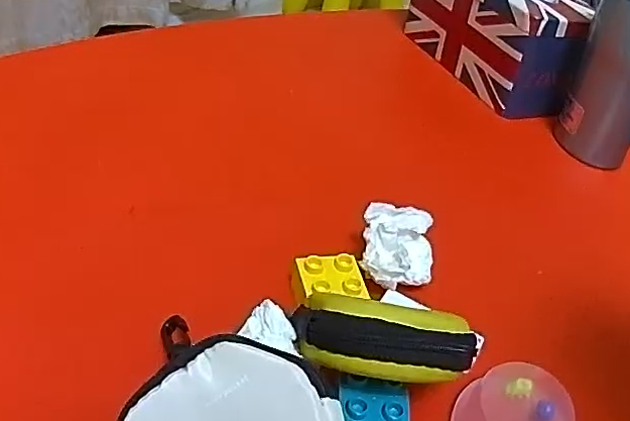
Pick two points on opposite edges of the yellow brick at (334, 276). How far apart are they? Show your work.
True span ~ 3.6 cm
Opposite edges: (292, 279), (362, 275)
Span in the image = sqrt((362 - 292)**2 + (279 - 275)**2) = 70 px
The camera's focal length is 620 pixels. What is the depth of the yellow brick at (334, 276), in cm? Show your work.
Depth = focal length * true span / span in the image = 620 * 3.6 / 70 = 31.9 cm
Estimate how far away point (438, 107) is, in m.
0.466
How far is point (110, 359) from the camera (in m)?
0.284
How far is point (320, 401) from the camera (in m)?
0.220
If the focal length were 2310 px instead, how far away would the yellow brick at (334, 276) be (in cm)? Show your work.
Depth = focal length * true span / span in the image = 2310 * 3.6 / 70 = 118.8 cm
